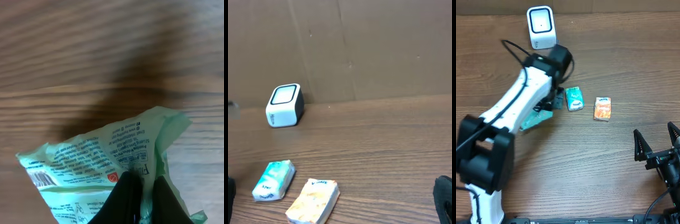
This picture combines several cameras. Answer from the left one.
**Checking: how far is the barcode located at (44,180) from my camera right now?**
130 mm.

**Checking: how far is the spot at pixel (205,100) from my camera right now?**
137 mm.

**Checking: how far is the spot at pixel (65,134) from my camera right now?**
184 mm.

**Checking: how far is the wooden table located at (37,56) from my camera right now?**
165 mm.

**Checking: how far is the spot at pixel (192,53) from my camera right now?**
129 mm.

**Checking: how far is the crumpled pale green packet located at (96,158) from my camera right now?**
104 mm.

